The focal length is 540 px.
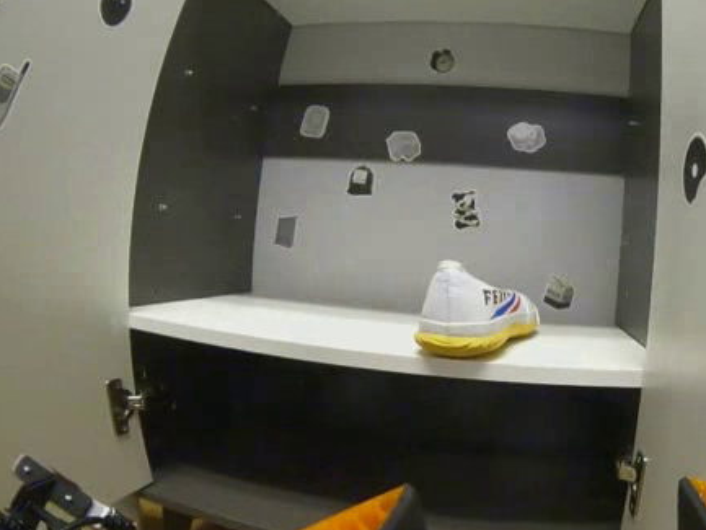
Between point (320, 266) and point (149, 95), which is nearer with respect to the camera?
point (149, 95)

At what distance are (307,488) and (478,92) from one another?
604mm

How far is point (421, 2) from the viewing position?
58.0cm

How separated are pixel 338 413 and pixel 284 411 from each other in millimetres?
88

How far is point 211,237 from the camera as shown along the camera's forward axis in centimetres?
63.7

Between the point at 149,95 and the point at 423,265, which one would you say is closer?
the point at 149,95

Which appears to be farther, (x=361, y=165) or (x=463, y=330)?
(x=361, y=165)

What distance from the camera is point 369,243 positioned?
696 mm

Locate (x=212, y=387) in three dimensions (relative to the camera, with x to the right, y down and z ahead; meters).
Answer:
(-0.202, 0.183, 0.684)

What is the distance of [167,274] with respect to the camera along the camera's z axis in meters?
0.558

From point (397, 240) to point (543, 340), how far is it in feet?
0.861

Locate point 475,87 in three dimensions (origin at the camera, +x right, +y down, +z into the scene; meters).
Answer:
(0.148, -0.265, 0.632)

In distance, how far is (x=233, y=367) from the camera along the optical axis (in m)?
0.749

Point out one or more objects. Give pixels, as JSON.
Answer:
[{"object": "cabinet shelf", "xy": [281, 328]}]

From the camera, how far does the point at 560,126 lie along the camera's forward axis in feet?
1.976

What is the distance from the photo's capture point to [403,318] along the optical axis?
2.004 feet

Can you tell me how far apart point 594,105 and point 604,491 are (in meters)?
0.570

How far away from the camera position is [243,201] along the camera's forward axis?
2.278ft
